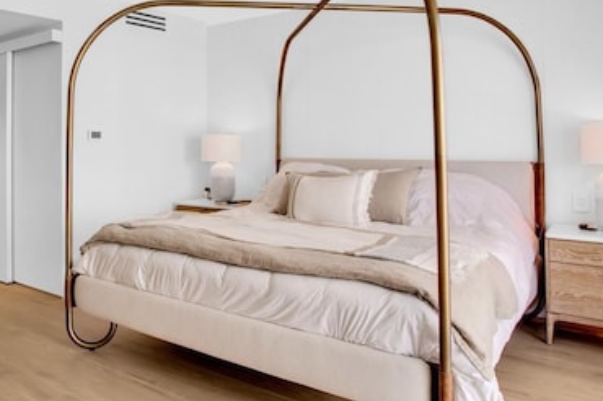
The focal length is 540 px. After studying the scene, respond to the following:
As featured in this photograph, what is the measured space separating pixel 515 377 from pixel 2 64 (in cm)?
442

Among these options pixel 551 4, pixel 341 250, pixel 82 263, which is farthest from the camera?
pixel 551 4

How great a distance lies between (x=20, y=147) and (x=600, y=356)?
14.3ft

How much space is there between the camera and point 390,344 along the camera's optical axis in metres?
2.07

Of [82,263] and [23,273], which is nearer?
[82,263]

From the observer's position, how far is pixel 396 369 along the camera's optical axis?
6.65ft

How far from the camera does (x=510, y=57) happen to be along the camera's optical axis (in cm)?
381

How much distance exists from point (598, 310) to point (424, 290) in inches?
66.2

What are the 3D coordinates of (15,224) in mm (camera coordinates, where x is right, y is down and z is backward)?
(-2474, 207, -4489)

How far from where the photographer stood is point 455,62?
4.00 meters

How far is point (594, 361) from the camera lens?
125 inches

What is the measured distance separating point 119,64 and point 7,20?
920 millimetres

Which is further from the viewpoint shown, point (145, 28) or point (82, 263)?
point (145, 28)

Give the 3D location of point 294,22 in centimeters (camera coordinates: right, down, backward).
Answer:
(-7, -159, -468)

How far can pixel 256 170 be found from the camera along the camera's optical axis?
5016 mm

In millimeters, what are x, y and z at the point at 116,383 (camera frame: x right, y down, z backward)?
(-915, 894, -2681)

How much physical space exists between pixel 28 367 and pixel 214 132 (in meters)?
2.94

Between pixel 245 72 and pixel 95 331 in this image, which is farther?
pixel 245 72

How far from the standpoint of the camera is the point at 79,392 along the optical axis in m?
2.58

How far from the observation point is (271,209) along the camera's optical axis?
3.96 m

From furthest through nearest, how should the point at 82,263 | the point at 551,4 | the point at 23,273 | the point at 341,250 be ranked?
the point at 23,273
the point at 551,4
the point at 82,263
the point at 341,250

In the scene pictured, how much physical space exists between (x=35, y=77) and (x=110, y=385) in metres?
2.74

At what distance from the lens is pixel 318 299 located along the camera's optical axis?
2.25m
